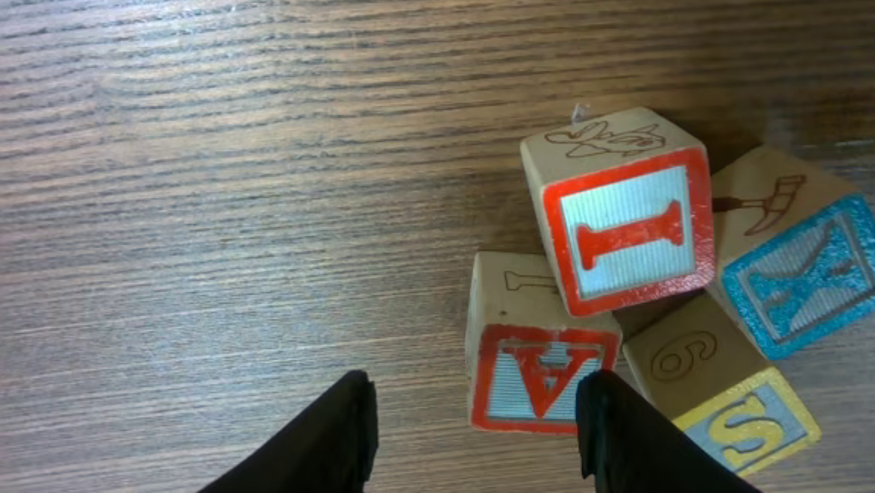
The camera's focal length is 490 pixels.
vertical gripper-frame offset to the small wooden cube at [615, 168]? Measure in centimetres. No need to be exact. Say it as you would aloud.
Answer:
Up: four centimetres
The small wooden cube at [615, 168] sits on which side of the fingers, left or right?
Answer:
Right
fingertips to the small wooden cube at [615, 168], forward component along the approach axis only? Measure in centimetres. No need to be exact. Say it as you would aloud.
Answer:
One centimetre
